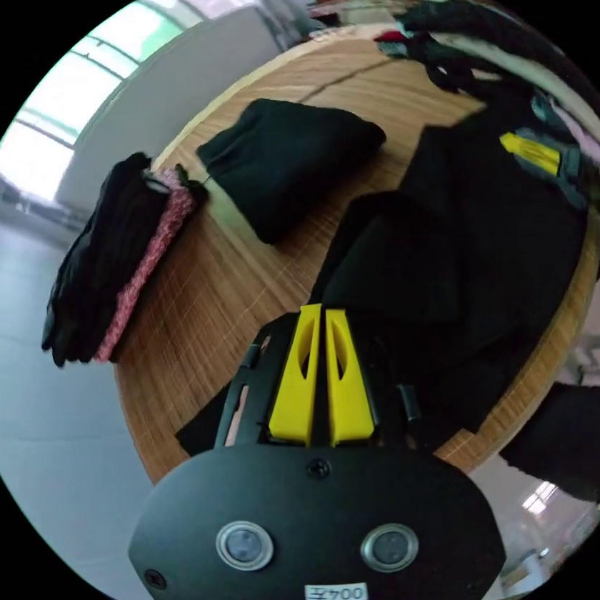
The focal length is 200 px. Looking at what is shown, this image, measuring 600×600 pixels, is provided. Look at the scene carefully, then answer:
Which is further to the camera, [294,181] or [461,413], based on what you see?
[294,181]

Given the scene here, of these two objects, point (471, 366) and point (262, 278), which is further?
point (262, 278)

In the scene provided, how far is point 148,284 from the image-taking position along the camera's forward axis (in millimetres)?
477

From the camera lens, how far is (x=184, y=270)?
0.418m

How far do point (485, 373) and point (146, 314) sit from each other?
2.320 feet

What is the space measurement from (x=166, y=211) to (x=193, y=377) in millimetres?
368

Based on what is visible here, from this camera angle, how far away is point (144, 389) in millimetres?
407

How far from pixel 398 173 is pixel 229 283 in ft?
1.114

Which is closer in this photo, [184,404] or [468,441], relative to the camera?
[468,441]

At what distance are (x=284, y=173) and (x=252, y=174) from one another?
6.9 centimetres

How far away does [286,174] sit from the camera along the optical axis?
26.6 cm

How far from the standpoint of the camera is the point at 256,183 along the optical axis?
28.9 centimetres

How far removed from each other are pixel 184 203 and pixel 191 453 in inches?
21.14

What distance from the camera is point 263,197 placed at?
0.277 m

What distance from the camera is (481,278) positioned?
0.177 meters

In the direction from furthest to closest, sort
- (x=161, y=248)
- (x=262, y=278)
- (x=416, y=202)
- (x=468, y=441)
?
(x=161, y=248) → (x=262, y=278) → (x=416, y=202) → (x=468, y=441)

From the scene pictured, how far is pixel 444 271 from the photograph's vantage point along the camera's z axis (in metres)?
0.205

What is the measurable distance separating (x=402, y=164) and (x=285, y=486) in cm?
39.7

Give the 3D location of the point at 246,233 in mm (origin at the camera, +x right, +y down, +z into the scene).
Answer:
(-100, -123, 358)

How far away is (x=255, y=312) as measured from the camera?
31.0 centimetres

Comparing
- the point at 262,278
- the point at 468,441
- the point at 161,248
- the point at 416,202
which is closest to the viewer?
the point at 468,441

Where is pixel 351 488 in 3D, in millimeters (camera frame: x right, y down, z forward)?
(12, 49, 37)

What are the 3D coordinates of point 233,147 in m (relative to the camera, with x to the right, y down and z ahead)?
(-0.144, -0.317, 0.342)
